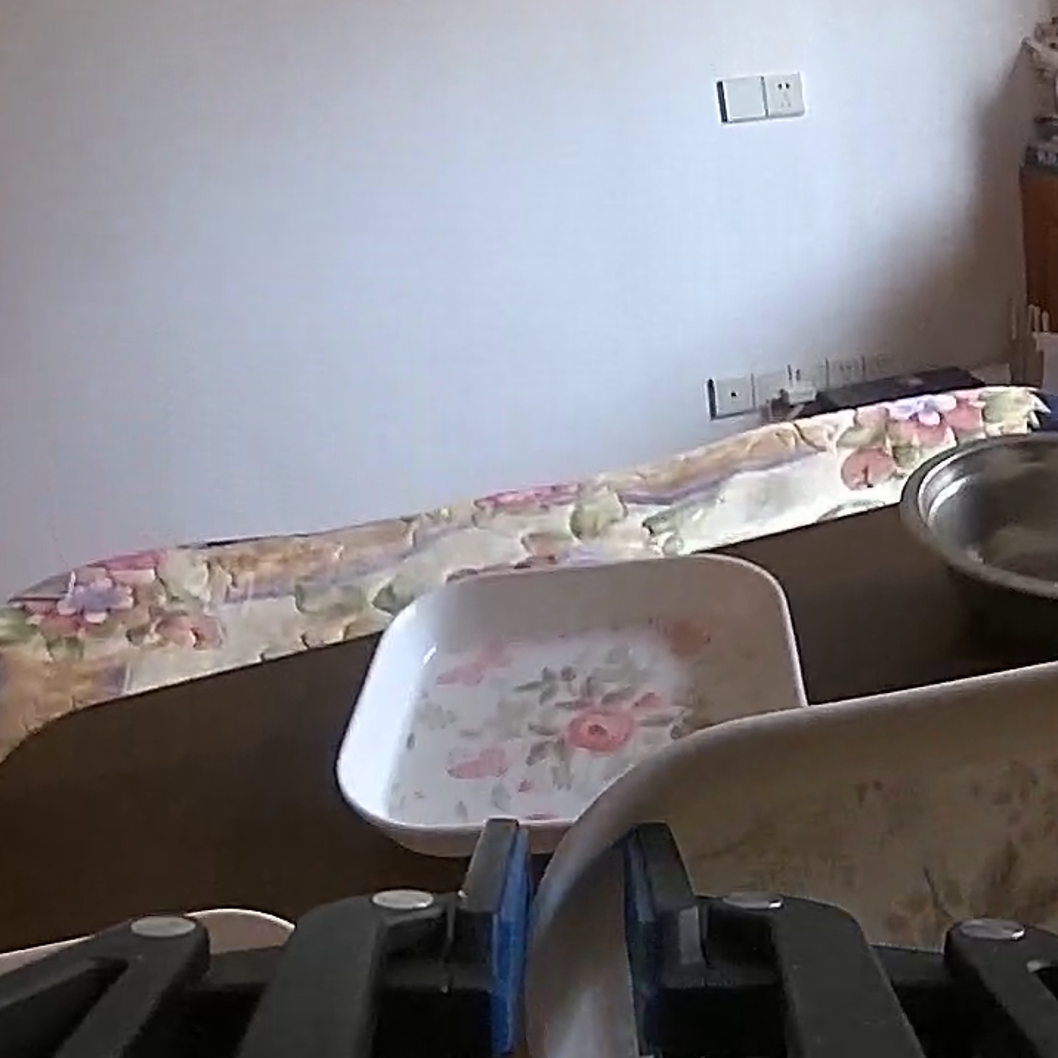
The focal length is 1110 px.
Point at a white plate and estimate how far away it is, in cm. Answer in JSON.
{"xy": [507, 695], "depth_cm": 38.5}
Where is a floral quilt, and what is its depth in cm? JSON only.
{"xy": [138, 621], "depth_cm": 116.7}
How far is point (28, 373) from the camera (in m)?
1.793
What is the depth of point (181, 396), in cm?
188.3
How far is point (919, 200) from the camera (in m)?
2.011
